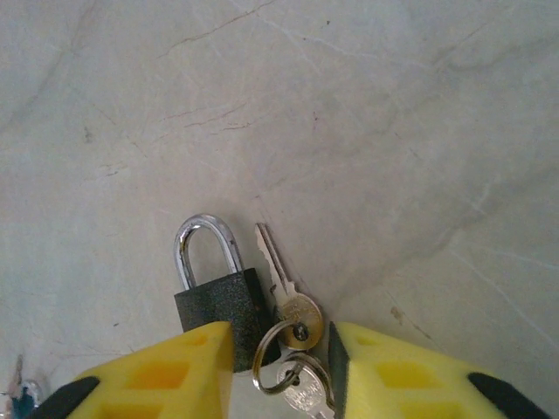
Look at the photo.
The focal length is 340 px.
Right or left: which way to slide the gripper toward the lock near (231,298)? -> My answer: left.
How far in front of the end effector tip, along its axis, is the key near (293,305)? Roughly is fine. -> Close to 1 cm.
